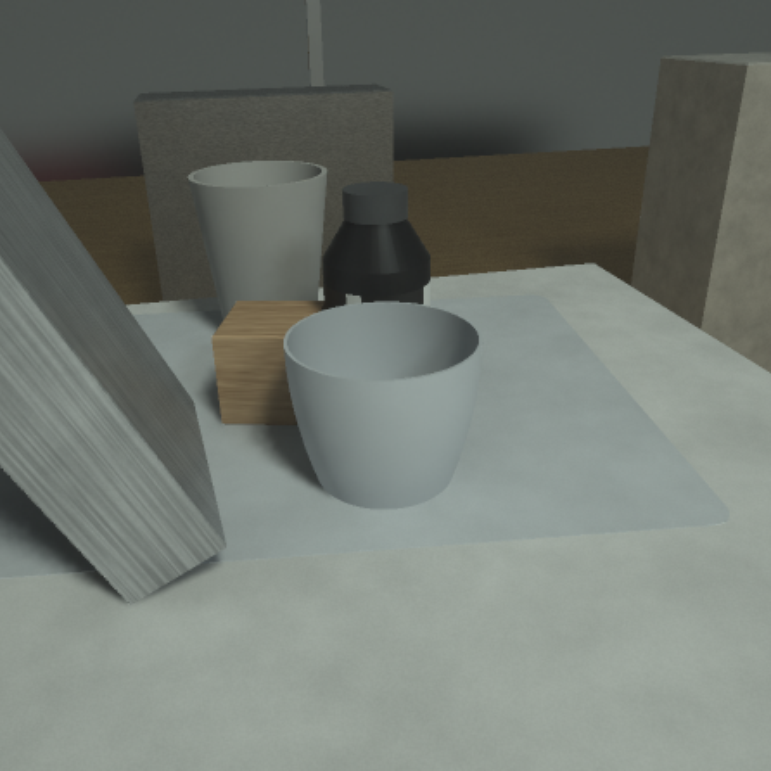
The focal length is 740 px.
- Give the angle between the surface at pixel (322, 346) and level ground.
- About 86°.
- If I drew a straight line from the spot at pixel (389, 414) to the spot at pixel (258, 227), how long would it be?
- About 17.5 cm.
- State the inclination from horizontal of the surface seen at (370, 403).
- About 87°.
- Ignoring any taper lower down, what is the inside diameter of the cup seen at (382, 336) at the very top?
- About 7.6 cm.
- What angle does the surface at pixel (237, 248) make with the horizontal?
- About 83°.
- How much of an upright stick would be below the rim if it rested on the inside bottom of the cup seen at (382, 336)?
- About 5.6 cm.
